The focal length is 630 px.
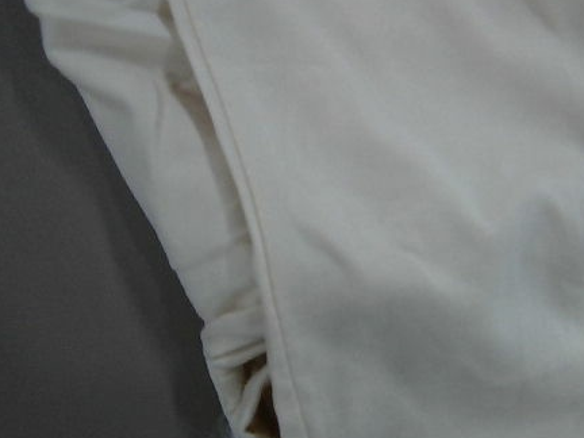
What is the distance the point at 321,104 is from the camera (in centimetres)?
18.2

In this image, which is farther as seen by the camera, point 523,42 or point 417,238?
point 523,42

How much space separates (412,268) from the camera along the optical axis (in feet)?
0.560

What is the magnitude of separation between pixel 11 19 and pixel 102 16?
0.039 metres

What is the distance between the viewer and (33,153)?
0.184m

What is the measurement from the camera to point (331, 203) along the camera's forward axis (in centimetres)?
17.1

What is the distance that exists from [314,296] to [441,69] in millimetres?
89

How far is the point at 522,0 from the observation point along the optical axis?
0.206m

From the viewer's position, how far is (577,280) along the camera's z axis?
0.194m

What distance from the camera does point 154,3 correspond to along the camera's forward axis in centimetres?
17.2

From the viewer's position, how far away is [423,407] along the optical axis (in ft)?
0.580

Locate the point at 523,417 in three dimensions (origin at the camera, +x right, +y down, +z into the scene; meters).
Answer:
(0.070, 0.060, 0.187)

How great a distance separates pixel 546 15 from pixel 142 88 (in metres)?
0.134

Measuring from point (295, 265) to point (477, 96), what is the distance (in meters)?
0.088

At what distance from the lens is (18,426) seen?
6.94 inches

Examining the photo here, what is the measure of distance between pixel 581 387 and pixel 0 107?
0.630ft

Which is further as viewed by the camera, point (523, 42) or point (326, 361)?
point (523, 42)

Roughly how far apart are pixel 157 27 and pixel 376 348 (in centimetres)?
10.4

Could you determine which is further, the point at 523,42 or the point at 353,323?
the point at 523,42

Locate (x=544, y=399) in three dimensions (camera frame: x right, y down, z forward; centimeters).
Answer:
(7.7, 5.5, 18.7)

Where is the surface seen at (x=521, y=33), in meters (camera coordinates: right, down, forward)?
(0.075, -0.061, 0.204)
